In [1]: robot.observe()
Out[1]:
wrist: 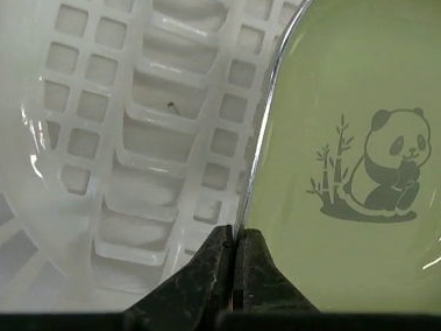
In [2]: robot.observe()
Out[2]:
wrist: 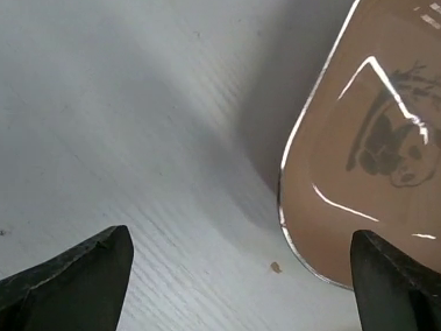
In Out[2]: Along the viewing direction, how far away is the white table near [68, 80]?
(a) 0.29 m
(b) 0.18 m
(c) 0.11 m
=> (b) 0.18 m
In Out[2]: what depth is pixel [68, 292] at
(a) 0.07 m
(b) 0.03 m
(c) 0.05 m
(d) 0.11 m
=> (d) 0.11 m
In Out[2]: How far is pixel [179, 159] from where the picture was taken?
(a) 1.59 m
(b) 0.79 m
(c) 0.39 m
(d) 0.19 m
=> (d) 0.19 m
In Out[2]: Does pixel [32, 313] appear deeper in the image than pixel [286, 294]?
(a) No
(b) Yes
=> (a) No
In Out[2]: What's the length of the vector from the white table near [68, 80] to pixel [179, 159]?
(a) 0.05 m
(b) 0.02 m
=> (a) 0.05 m
